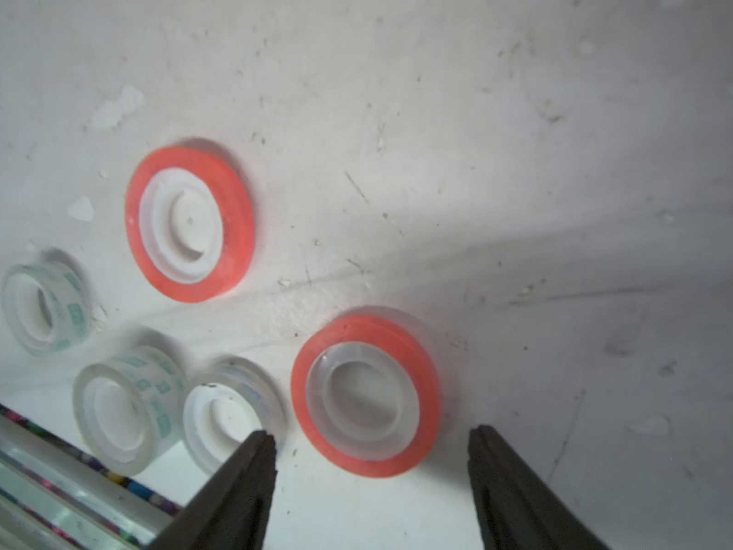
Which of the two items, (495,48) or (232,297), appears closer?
(495,48)

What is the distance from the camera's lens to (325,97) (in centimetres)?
9.8

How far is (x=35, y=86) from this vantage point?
137 mm

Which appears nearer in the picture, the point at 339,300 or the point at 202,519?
the point at 202,519

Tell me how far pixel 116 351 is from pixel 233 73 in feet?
0.432

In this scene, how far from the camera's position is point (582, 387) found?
90mm

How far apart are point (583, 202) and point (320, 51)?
0.088 metres

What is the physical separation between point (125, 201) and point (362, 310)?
0.331 ft

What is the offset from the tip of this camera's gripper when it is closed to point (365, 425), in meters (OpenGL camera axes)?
(-0.002, -0.003, -0.018)

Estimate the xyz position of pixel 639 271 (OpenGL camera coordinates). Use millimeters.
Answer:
(72, 1, -81)

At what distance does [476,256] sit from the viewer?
0.303 ft

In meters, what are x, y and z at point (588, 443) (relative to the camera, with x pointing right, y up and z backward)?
(0.066, -0.047, -0.092)

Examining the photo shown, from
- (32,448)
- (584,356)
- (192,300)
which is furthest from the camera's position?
(32,448)

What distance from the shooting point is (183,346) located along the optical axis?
0.136 m

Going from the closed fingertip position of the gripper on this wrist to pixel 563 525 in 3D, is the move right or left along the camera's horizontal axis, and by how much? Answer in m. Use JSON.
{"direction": "right", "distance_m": 0.036}

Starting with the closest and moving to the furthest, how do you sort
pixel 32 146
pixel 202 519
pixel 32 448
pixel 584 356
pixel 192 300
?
pixel 202 519
pixel 584 356
pixel 192 300
pixel 32 146
pixel 32 448

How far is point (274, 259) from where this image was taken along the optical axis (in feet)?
0.375

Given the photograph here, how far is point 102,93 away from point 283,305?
0.366 feet

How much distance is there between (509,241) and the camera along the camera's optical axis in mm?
89

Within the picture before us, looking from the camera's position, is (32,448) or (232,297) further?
(32,448)

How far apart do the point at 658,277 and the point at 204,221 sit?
0.147m

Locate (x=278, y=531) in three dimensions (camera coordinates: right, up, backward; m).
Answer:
(-0.038, -0.104, -0.137)

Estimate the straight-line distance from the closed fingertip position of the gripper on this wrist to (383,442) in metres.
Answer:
0.016

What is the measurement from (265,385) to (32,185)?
14.8 centimetres

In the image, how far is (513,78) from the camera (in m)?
0.081

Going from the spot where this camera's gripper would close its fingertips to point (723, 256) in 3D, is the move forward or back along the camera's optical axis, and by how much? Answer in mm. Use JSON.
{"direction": "back", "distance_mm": 21}

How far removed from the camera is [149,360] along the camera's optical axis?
13.7 cm
